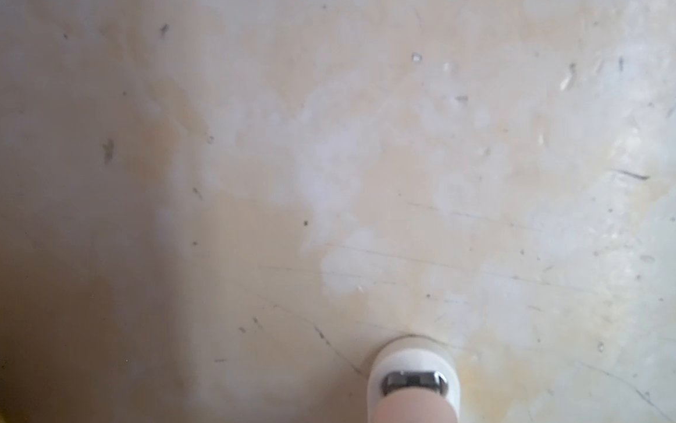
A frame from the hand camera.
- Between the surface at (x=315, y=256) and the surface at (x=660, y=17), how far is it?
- ~10.9 cm.
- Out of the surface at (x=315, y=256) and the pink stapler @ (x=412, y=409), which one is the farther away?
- The surface at (x=315, y=256).
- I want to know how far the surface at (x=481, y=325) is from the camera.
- ~11.2 cm.
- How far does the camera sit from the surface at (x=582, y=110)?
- ~9.7 cm.
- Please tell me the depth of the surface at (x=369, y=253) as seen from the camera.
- ~11.4 cm.
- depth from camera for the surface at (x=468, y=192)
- ~10.6 cm.
